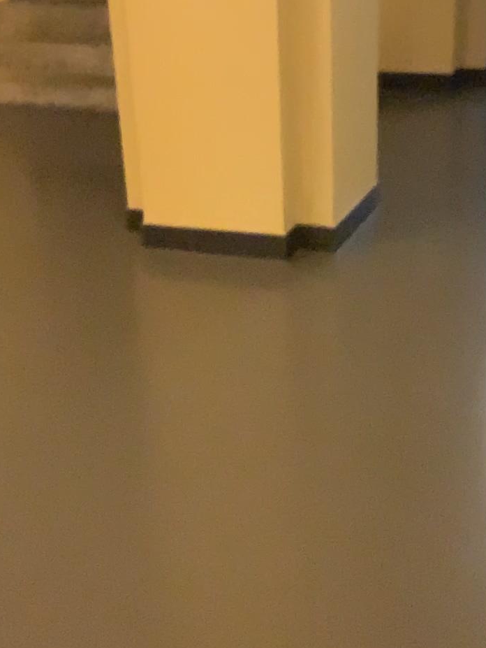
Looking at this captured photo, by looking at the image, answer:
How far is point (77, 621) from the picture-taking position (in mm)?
2148

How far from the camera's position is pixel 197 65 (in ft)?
12.1

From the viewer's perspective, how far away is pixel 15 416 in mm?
2924

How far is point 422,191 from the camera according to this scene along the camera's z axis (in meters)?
4.46

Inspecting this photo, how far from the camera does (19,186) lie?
481 cm

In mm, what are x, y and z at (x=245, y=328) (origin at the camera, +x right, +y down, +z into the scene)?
(7, 11, 3355)

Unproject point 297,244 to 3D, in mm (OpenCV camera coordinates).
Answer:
(189, -277, 3906)

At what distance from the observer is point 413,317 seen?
132 inches

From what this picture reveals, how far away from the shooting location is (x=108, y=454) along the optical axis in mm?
2739

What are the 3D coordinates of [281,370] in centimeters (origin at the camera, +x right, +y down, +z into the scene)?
(11, 13, 310)

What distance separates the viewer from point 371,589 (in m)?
2.20

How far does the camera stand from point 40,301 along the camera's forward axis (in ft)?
11.9

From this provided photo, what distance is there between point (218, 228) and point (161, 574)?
186 centimetres
